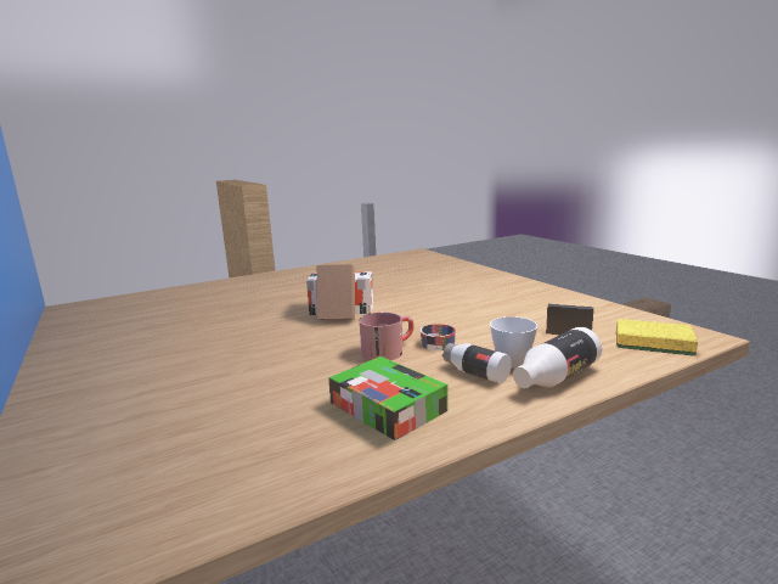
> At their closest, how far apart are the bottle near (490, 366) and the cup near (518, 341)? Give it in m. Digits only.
0.019
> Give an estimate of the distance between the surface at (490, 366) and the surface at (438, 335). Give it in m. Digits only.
0.198
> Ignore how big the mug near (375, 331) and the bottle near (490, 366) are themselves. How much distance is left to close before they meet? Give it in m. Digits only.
0.083
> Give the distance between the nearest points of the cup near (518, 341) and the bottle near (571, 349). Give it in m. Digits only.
0.017
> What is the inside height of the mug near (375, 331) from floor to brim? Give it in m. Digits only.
0.057
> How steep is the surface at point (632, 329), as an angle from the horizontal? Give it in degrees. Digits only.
1
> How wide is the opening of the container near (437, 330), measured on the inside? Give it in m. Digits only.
0.057
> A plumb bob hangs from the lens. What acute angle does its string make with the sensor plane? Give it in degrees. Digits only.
16
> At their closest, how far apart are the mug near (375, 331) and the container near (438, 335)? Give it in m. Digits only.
0.012
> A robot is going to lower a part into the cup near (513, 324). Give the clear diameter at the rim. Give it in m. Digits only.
0.070
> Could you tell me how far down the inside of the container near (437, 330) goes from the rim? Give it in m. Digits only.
0.020
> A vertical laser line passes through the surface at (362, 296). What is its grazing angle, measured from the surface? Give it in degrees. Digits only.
0
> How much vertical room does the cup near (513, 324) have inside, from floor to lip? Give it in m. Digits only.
0.061
